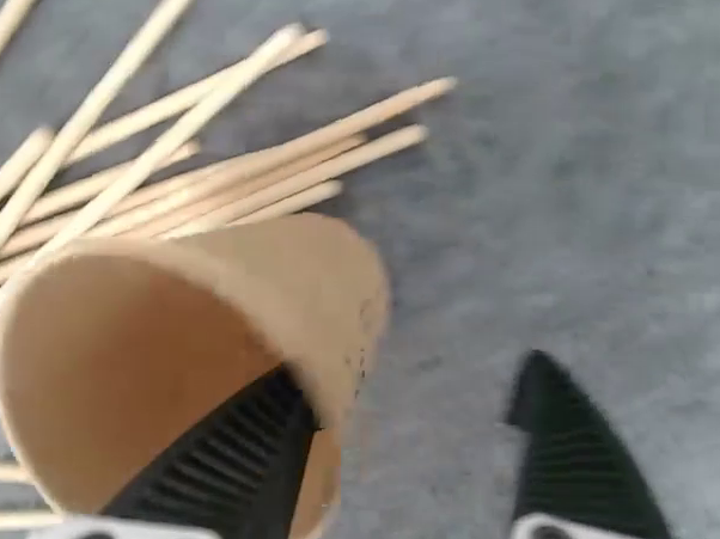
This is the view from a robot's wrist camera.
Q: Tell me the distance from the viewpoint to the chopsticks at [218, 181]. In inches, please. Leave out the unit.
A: 6.9
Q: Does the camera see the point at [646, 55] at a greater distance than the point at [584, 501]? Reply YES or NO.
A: YES
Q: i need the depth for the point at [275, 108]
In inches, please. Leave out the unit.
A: 6.8
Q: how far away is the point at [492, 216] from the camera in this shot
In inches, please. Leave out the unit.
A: 7.1
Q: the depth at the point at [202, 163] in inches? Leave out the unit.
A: 7.0
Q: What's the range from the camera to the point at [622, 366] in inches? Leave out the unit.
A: 7.5
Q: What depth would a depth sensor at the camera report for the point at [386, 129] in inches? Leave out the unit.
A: 6.9
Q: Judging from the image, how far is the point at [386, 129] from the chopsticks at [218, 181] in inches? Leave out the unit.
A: 2.2
